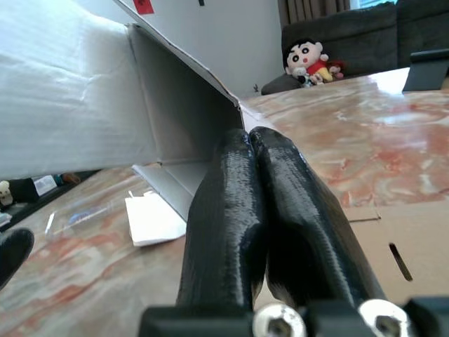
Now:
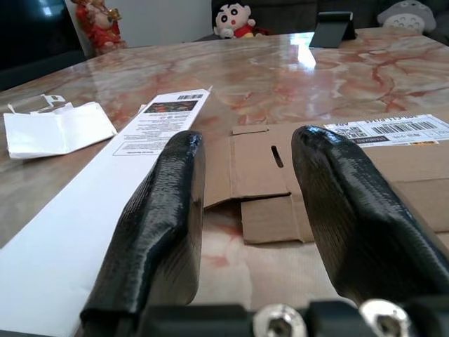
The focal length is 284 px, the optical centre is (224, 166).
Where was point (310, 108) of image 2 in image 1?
[425, 181]
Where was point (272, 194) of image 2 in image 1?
hidden
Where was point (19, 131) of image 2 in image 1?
[138, 217]
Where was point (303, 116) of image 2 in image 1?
[418, 193]
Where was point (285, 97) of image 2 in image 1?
[389, 166]
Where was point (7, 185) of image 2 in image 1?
[131, 273]
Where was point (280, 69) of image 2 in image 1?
[374, 125]
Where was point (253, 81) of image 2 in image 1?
[346, 143]
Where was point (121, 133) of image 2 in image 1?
hidden
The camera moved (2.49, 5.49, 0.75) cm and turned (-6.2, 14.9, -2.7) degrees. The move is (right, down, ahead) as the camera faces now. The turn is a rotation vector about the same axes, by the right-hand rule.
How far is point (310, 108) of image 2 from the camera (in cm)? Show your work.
Match in image 1: (425, 181)
Lens distortion: small
With the camera's turn undone = (425, 181) rotated by (6.2, -14.9, 2.7) degrees = (329, 157)
Disparity in y = 157 - 108 = 49 px
Pixels from centre = 157 - 166 = -9 px
Depth = (focal length · move down - pixels from centre · move ahead) / disparity = (284 · 5.49 - (-9) · 0.75) / 49 = (1559.16 - (-6.75)) / 49 = 1565.91 / 49 = 32.0 cm
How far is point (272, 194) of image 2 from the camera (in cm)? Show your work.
Match in image 1: hidden, so can't triangulate
Estimated depth ≈ 16.2 cm
